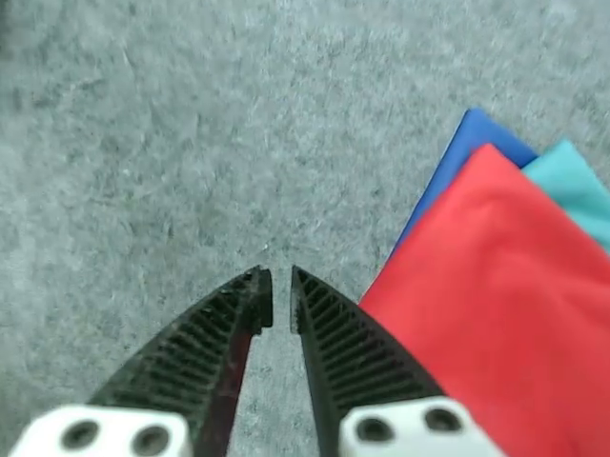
Depth difference? the point at (369, 205) vs. the point at (334, 401).
(A) 16.8 cm
(B) 8.8 cm
(A) 16.8 cm

Is the point at (188, 30) nearer than 60 cm to the camera or not?
(A) No
(B) Yes
(B) Yes

What depth does the camera see the point at (96, 107) at?
(A) 24.6 cm
(B) 42.1 cm
(A) 24.6 cm

How far into the scene is the point at (379, 250), counting from the camera?
(A) 25.3 cm
(B) 43.6 cm
(C) 14.7 cm
(A) 25.3 cm

Depth to the point at (353, 45), please.
(A) 44.6 cm
(B) 14.1 cm
(C) 7.9 cm
(D) 25.1 cm
(D) 25.1 cm

